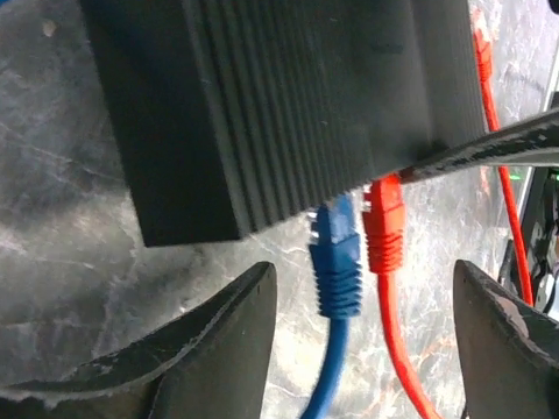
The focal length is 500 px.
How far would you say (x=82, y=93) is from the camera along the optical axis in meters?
0.127

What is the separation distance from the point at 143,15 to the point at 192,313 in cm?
5.7

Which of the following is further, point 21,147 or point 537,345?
point 21,147

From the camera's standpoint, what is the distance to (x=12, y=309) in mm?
119

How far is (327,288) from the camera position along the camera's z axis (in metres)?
0.135

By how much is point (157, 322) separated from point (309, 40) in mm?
86

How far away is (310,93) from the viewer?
10.8cm

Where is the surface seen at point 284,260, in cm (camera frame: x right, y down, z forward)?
(0.3, 1.8, 18.0)

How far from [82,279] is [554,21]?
463 mm

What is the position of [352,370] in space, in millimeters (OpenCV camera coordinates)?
(31, 69, 213)

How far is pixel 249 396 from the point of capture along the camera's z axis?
0.377ft

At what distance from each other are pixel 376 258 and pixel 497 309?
6.2cm

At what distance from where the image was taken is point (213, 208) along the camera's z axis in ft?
0.299

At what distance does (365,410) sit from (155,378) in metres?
0.173

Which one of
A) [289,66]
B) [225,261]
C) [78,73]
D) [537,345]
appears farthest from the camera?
[225,261]

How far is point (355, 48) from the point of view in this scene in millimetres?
123

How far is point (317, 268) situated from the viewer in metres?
0.136

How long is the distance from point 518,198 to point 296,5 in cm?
31.8

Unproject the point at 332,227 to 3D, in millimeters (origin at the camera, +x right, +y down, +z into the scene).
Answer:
(14, 5, 132)

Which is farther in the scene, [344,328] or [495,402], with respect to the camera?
[344,328]

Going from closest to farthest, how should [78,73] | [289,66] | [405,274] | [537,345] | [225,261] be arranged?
[537,345], [289,66], [78,73], [225,261], [405,274]

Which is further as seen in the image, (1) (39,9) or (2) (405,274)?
(2) (405,274)

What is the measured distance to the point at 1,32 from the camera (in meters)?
0.115
